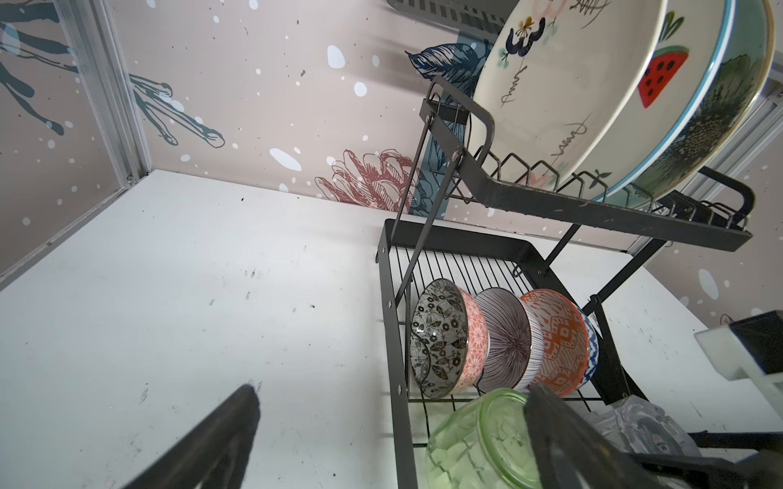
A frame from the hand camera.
The gripper needs to line up with the orange floral bowl seen at x=558, y=316; what side-to-side move does that take? I need it in m. -> Right: 0.200 metres
Is the fingertip distance to the dish rack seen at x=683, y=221 shorter than 0.5 metres? -> Yep
Along the gripper's pointing direction, would the orange floral bowl seen at x=558, y=316 lie beyond a 0.1 metres advance? -> Yep
